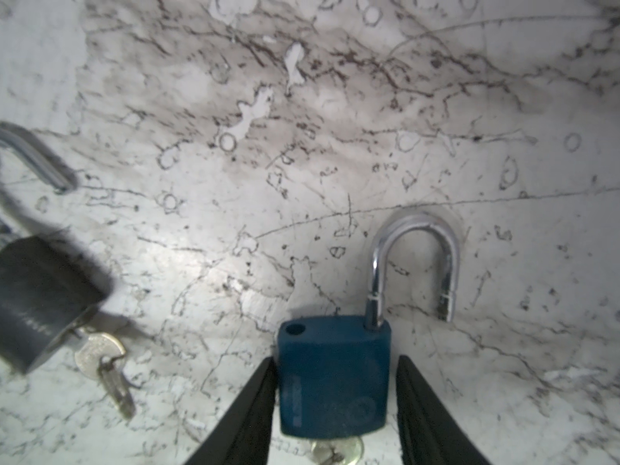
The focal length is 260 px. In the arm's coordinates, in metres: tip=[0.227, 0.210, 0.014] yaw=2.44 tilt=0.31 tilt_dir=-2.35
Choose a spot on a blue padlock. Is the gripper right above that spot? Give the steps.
Blue padlock: at (333, 351)
Spot straight below the gripper: (336, 371)
Offset right in the image ≈ -0.002 m
Offset up in the image ≈ 0.014 m
Image right, in the arm's axes = (cos(yaw), sin(yaw)) = (cos(2.44), sin(2.44)) = (-0.764, 0.645)
Image up, in the arm's axes = (-sin(yaw), cos(yaw)) = (-0.645, -0.764)
Move = offset right × image right + offset up × image up = -0.002 × (-0.764, 0.645) + 0.014 × (-0.645, -0.764) = (-0.008, -0.012) m
Goal = tip + move = (0.227, 0.210) + (-0.008, -0.012) = (0.219, 0.198) m
Distance to move = √((-0.008)² + (-0.012)²) = 0.014 m
Lined up (within 0.02 m)? 0.014 < 0.02, so yes
